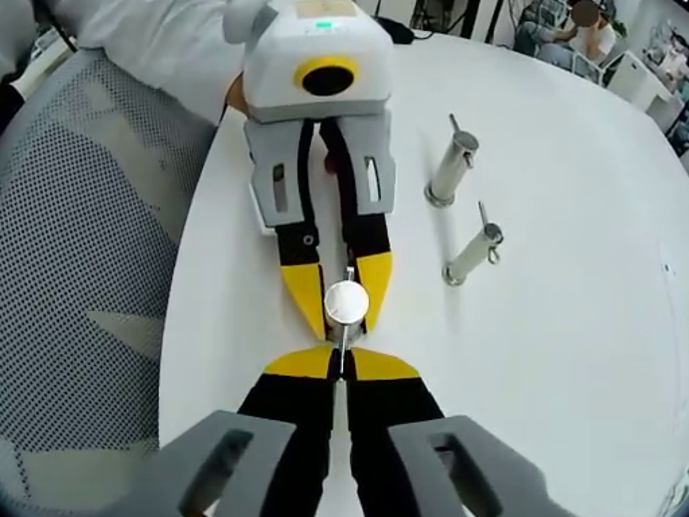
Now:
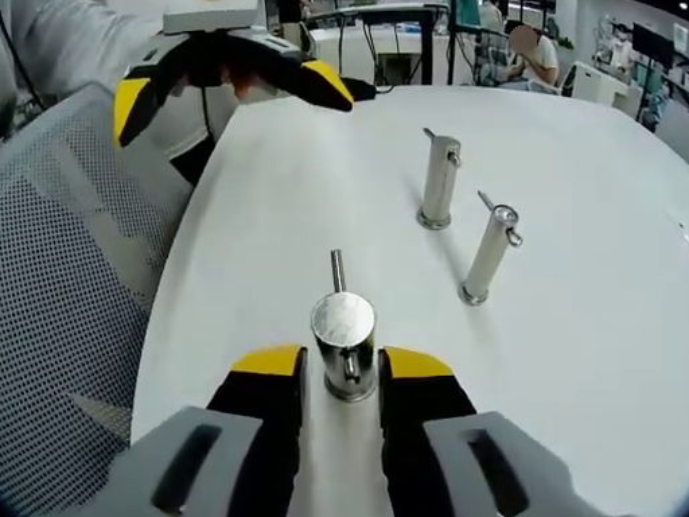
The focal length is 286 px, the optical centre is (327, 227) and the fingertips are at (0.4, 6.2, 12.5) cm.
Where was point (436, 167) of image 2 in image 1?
[452, 156]
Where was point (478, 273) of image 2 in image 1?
[461, 264]
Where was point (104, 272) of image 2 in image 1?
[125, 193]
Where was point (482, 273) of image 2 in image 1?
[464, 265]
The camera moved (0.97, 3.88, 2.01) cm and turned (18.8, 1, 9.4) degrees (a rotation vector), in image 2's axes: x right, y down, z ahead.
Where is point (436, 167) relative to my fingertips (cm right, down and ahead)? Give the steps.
In image 1: (452, 156)
Lens distortion: small
With the camera's turn undone = (452, 156) rotated by (-18.8, -1, -9.4) degrees = (437, 233)
Parallax in y = 233 - 167 = 66 px
Pixels from centre = 233 - 227 = 6 px
Depth = (focal length * move down - pixels from centre * move ahead) / parallax = (286 * 3.88 - 6 * 2.01) / 66 = (1109.68 - 12.06) / 66 = 1097.62 / 66 = 16.6 cm
Right of the camera: about 6.8 cm
Down from the camera: about -3.7 cm
From the fingertips = (right, down, depth) - fingertips = (6.8, -3.7, 16.6) - (0.4, 6.2, 12.5) = (6.4, -9.9, 4.1) cm
Between the fingers? no
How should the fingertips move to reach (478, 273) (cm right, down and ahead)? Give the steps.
In image 1: (461, 264)
Lens distortion: large, but it mostly cancels out here
With the camera's turn undone = (461, 264) rotated by (-18.8, -1, -9.4) degrees = (479, 341)
Parallax in y = 341 - 273 = 68 px
Pixels from centre = 341 - 227 = 114 px
Depth = (focal length * move down - pixels from centre * move ahead) / parallax = (286 * 3.88 - 114 * 2.01) / 68 = (1109.68 - 229.14) / 68 = 880.54 / 68 = 12.9 cm
Right of the camera: about 7.6 cm
Down from the camera: about 2.4 cm
From the fingertips = (right, down, depth) - fingertips = (7.6, 2.4, 12.9) - (0.4, 6.2, 12.5) = (7.2, -3.8, 0.4) cm
Between the fingers? no
